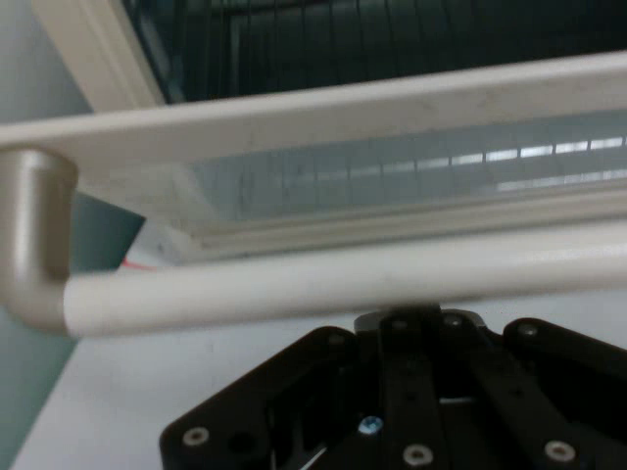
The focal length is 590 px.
Q1. Estimate the distance between the camera and point column 214, row 382. In cm, please.
A1. 38.4

Q2. Distance of point column 143, row 399 from the lens? In cm, please.
A2. 38.2

Q3. What is the distance between the camera and point column 278, row 365? In cm, please.
A3. 13.0

Q4. Is it point column 74, row 384 or point column 41, row 387 that's closer to the camera?
A4. point column 74, row 384

